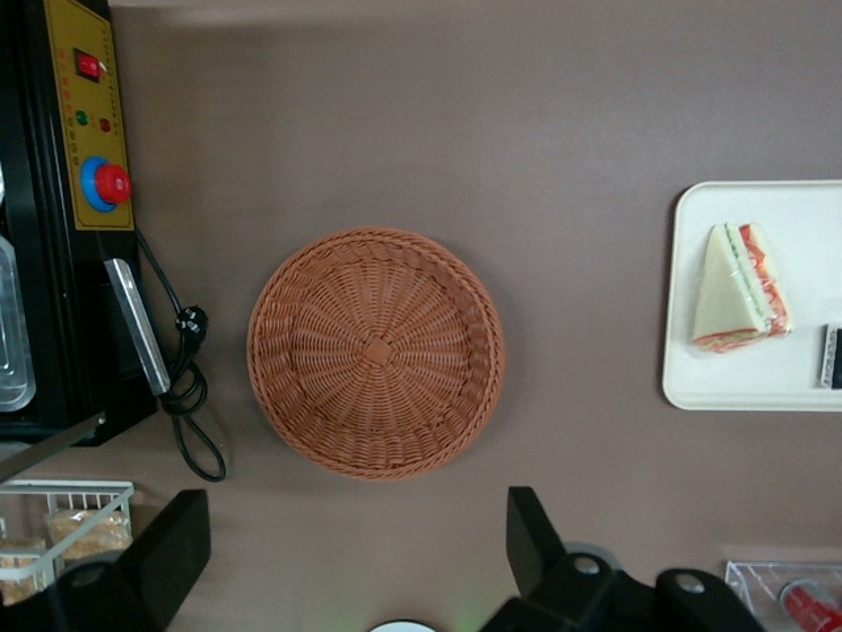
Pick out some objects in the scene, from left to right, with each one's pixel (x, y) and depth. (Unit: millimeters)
1. clear plastic container: [17, 385]; 547 mm
2. white plastic basket: [25, 506]; 707 mm
3. black toaster oven: [76, 344]; 523 mm
4. packaged bread: [112, 533]; 664 mm
5. brown wicker basket: [375, 353]; 624 mm
6. sandwich: [741, 300]; 549 mm
7. white tray: [801, 220]; 571 mm

